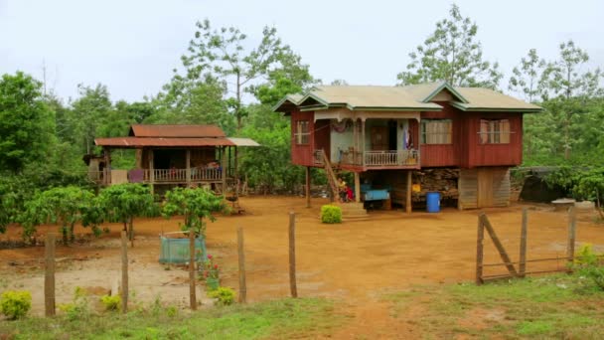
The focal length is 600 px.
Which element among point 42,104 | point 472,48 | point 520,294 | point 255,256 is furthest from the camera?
point 472,48

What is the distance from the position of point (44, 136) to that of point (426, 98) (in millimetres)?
18131

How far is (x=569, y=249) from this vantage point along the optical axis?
14570 mm

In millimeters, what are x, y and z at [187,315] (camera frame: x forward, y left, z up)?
(11180, 2143, -2719)

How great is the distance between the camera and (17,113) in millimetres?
26766

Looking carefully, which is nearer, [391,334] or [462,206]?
[391,334]

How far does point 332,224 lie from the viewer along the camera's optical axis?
83.7 ft

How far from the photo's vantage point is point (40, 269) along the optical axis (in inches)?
658

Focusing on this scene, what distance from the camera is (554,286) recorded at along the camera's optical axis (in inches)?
501

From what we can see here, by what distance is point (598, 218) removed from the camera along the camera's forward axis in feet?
84.9

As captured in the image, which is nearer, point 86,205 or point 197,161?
point 86,205

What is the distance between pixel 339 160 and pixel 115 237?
38.4 feet

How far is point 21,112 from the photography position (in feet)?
87.9

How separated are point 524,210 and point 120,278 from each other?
982 cm

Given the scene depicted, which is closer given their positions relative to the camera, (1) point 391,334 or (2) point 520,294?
(1) point 391,334

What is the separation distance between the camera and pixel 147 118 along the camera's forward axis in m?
45.7

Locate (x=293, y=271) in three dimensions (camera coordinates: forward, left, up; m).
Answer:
(12.76, 0.18, -2.17)

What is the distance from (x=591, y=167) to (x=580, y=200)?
76.1 inches

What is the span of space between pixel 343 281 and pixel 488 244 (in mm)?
7159

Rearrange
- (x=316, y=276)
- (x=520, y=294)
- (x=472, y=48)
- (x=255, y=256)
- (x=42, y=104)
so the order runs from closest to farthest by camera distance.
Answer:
1. (x=520, y=294)
2. (x=316, y=276)
3. (x=255, y=256)
4. (x=42, y=104)
5. (x=472, y=48)

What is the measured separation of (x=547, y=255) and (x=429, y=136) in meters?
12.4

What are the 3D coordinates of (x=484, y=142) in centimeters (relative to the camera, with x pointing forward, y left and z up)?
(2950, -899, 135)

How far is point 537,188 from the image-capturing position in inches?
1276
